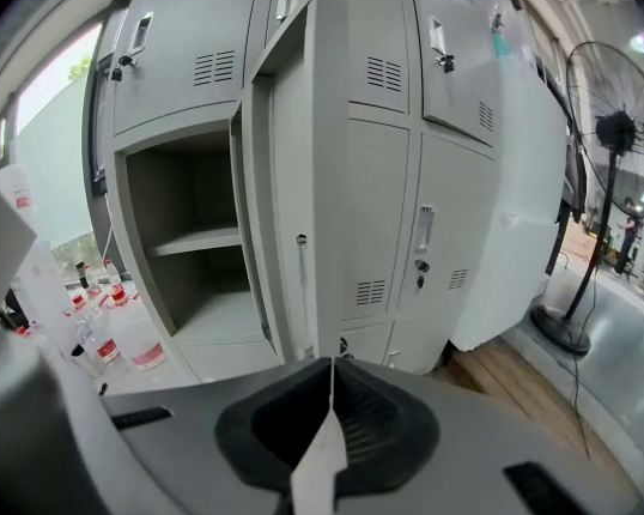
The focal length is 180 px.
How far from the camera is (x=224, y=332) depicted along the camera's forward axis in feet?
1.232

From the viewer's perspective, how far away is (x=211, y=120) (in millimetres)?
229

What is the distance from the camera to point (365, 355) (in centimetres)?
47.7

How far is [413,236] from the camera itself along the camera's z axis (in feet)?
1.205

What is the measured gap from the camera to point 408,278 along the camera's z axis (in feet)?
1.335

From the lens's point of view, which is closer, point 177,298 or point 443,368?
point 177,298

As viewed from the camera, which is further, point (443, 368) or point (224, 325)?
point (443, 368)

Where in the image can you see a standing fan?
(614, 143)

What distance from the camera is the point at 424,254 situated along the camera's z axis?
0.390 m

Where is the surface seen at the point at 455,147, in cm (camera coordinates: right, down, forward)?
(28.6, -24.6, 30.7)

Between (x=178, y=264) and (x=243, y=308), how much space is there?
9.13 inches

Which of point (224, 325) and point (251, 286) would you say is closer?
point (251, 286)

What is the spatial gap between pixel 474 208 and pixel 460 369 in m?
0.650

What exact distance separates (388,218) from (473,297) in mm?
441

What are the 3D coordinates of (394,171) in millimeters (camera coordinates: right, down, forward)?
(134, -163, 311)

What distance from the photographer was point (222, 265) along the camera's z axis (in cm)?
68.8

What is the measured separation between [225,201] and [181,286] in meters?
0.353

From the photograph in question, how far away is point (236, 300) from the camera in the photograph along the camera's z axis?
0.505 metres
